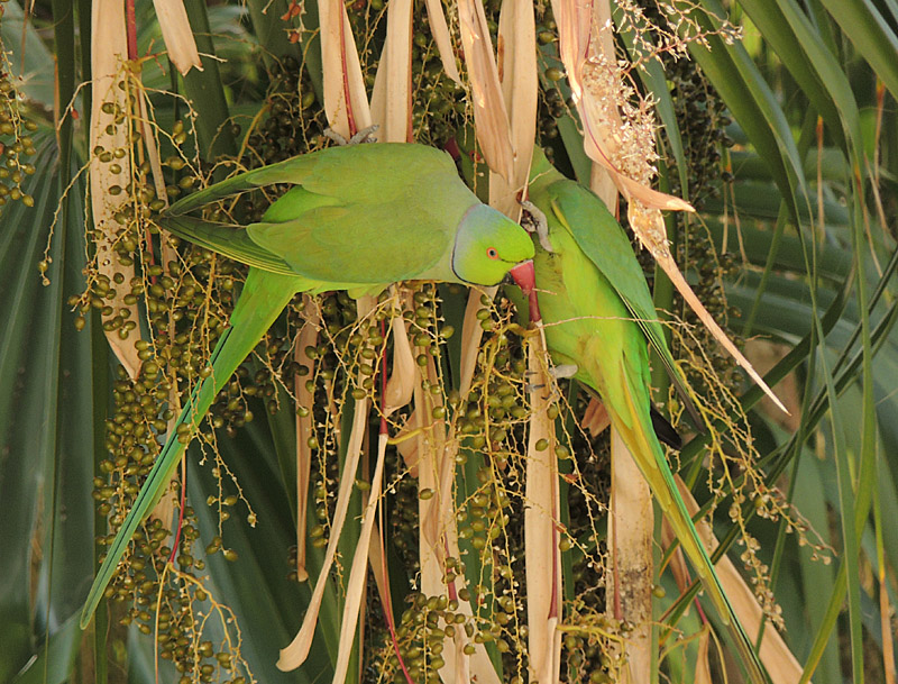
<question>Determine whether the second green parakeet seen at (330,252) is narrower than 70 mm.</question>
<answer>No.</answer>
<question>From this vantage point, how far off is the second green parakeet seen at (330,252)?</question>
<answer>Roughly 751 mm.</answer>
